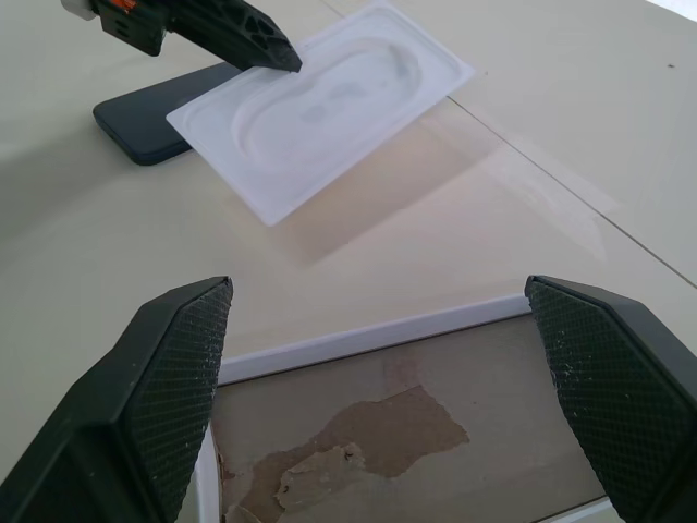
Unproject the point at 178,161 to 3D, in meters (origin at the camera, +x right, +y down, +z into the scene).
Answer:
(-0.106, -0.064, 0.276)

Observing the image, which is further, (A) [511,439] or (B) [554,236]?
(B) [554,236]

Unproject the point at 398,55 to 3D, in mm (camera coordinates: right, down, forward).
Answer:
(36, -133, 277)

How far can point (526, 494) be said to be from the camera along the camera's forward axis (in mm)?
172

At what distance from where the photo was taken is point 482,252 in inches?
9.95

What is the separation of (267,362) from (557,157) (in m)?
0.257

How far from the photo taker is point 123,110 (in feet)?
0.953

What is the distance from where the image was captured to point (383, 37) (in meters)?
0.278

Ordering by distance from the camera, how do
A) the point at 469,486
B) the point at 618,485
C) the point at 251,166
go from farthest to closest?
the point at 251,166 → the point at 469,486 → the point at 618,485

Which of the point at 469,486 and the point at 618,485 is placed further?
the point at 469,486

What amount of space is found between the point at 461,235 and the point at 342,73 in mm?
124

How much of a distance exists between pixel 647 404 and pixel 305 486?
0.457 ft

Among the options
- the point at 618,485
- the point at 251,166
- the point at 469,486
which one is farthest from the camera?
the point at 251,166

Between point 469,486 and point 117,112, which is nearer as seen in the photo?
point 469,486

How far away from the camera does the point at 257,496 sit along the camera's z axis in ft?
0.542

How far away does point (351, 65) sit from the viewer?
0.882 feet

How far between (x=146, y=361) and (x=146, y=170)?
0.793 feet

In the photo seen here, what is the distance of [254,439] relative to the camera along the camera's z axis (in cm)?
17.9

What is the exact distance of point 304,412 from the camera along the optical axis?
0.612ft

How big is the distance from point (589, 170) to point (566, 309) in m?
0.272

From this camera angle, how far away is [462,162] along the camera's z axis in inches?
11.86

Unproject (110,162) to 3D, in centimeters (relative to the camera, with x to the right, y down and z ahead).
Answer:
(-15.1, -6.4, 27.7)

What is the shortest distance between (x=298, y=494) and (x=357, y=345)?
0.068 metres
